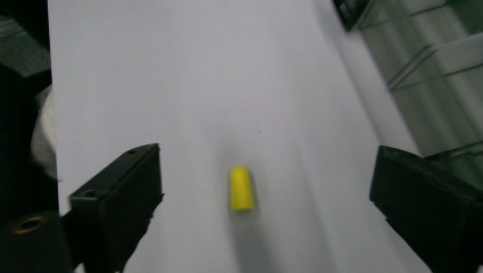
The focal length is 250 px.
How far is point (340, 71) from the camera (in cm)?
16.2
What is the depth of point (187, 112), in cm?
16.3
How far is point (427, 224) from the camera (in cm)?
6.3
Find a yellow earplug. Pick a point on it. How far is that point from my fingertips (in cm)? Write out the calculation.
Where the fingertips would meet: pixel (260, 150), depth ≈ 11.2 cm
Yellow earplug: pixel (240, 188), depth ≈ 13.7 cm
Forward = object depth - fingertip depth = 13.7 - 11.2 = 2.5 cm
Right of the fingertips ≈ -0.9 cm
Down from the fingertips ≈ 2.2 cm
Straight-line distance = sqrt(forward^2 + right^2 + down^2) = sqrt(2.5^2 + (-0.9)^2 + 2.2^2) = 3.4 cm
